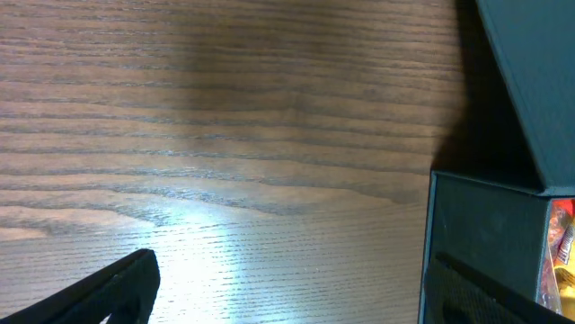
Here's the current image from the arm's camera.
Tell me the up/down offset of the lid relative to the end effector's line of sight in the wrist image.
Up: 7.0 centimeters

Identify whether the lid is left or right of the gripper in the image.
Right

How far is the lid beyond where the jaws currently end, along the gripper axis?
Around 11.5 centimeters

